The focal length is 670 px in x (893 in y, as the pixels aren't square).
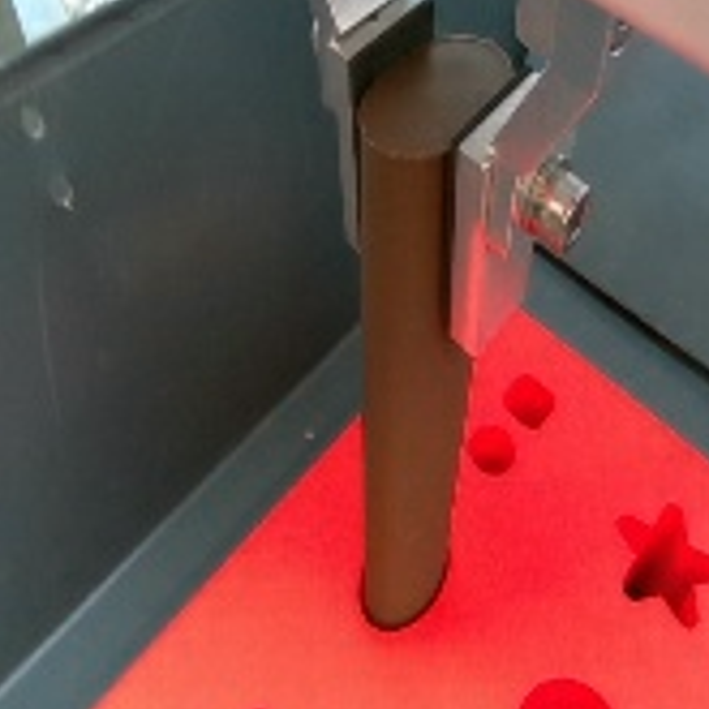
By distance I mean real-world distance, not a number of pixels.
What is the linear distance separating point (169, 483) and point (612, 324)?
236 mm

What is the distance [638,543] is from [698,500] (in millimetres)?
26

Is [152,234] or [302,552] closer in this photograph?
[302,552]

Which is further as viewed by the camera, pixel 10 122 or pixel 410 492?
pixel 10 122

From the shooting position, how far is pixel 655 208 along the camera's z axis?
0.350 m

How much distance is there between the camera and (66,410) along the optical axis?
26.5 centimetres

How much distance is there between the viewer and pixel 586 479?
0.250 m

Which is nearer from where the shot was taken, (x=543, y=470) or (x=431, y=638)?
(x=431, y=638)

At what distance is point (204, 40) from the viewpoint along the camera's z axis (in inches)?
10.53

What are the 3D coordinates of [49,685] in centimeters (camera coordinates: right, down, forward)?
(-12.1, 9.9, 26.8)

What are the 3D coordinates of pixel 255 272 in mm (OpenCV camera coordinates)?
(-44, -28, 311)

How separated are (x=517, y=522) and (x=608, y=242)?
0.173m

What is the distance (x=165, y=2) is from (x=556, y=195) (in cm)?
19.3

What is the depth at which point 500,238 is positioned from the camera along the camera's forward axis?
0.118 m

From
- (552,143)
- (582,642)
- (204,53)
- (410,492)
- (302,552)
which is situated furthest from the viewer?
(204,53)

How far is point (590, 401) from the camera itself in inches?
10.61

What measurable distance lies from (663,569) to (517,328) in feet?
0.312

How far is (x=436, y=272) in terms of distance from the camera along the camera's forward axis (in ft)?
0.424

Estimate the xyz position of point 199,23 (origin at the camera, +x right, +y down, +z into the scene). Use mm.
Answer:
(-59, -95, 265)

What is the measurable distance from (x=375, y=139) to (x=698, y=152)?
28.6 centimetres

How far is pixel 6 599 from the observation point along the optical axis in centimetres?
26.3

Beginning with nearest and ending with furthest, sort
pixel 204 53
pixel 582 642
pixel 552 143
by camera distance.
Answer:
1. pixel 552 143
2. pixel 582 642
3. pixel 204 53

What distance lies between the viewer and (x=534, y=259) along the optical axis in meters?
0.386
